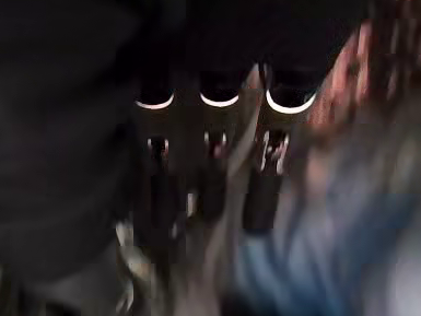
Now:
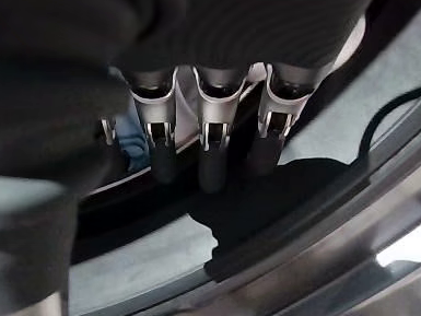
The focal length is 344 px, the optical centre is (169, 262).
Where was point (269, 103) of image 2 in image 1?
moved
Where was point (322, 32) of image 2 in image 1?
on the gripper
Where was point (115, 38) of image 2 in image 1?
on the gripper
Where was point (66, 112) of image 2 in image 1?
on the gripper
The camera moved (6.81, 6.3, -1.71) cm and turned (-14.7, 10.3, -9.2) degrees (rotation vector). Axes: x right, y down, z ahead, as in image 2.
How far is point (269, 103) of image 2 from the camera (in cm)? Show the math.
Match in image 1: it moved, so can't triangulate
Depth ≈ 12.1 cm
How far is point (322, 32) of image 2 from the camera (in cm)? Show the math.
Match in image 1: it moves with the camera, so can't triangulate
Depth ≈ 7.0 cm
